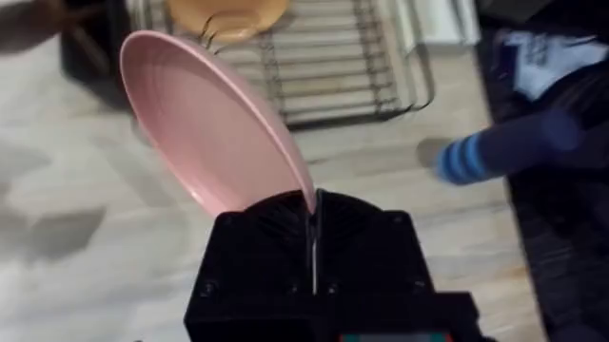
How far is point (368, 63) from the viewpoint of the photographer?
0.592 meters

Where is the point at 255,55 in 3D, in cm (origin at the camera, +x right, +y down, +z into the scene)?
(-8.4, -17.6, 55.2)

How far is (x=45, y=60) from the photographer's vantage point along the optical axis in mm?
484

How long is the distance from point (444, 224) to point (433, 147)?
0.129 metres

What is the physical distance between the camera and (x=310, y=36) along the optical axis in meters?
0.579

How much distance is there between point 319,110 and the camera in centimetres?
55.4

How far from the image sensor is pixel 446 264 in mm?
553

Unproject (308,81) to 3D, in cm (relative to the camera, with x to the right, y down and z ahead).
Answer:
(0.0, -13.8, 56.2)

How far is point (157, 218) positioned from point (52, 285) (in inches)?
5.66

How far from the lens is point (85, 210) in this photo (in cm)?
45.8

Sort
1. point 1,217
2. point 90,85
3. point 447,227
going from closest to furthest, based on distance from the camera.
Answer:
point 90,85 < point 1,217 < point 447,227

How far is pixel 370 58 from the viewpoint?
595 mm

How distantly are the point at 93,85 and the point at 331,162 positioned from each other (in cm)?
32.7

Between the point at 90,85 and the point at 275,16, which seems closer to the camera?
the point at 90,85

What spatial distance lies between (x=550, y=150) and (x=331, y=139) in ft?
0.941

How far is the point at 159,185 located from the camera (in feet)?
1.587

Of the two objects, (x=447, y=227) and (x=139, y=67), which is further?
(x=447, y=227)

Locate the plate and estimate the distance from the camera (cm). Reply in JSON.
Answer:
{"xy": [214, 134], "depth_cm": 21.8}
